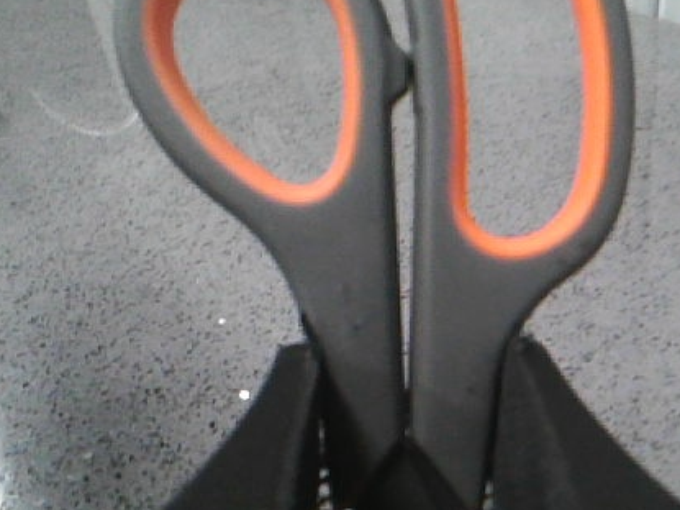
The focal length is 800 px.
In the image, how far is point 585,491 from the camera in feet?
0.249

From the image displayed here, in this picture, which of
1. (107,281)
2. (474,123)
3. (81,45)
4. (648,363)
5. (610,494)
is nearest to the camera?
(610,494)

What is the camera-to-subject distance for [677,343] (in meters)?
0.289

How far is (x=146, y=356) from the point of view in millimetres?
332

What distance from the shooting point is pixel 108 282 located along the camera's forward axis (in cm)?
37.8

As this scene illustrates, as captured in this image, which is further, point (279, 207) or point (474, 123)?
point (474, 123)

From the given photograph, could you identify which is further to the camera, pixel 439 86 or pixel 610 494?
pixel 439 86

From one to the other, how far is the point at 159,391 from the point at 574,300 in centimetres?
16.3

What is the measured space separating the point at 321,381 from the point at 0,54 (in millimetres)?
653

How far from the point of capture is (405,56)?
0.419ft

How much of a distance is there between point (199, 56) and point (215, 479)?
1.827 ft

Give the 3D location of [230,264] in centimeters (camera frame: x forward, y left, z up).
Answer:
(37.5, 5.0, -0.4)

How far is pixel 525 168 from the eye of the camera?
405 mm

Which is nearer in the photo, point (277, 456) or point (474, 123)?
point (277, 456)

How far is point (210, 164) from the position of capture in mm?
118

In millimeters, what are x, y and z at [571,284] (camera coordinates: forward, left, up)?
(325, -95, -12)

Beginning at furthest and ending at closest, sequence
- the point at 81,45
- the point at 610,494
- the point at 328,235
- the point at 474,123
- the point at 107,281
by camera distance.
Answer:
the point at 81,45 → the point at 474,123 → the point at 107,281 → the point at 328,235 → the point at 610,494

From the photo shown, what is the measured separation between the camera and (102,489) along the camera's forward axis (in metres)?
0.281

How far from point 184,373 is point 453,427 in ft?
0.705

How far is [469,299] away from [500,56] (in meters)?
0.437

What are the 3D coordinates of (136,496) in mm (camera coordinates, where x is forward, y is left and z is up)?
(277, 65, -77)

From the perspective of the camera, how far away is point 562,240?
0.124 metres

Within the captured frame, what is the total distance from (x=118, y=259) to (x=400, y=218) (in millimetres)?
134
